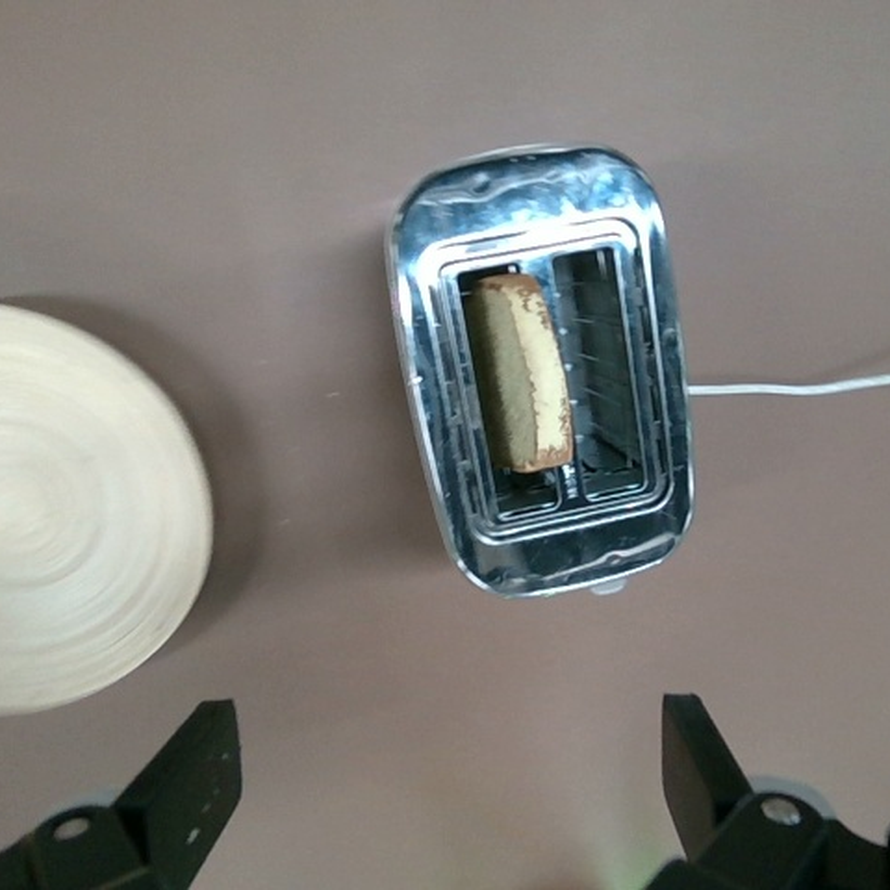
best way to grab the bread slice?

Pinch the exposed top part gently across its thin sides and lift straight up so it doesn't crumble or catch.

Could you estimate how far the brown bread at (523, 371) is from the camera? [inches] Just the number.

14.9

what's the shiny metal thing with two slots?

a toaster

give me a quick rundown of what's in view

A shiny two-slot toaster sits on a plain brownish-grey surface with a slice of bread in its left slot and a white cord running off to the right. A round, pale wood-look plate is partly visible at the left edge. Two black gripper fingers show at the bottom corners.

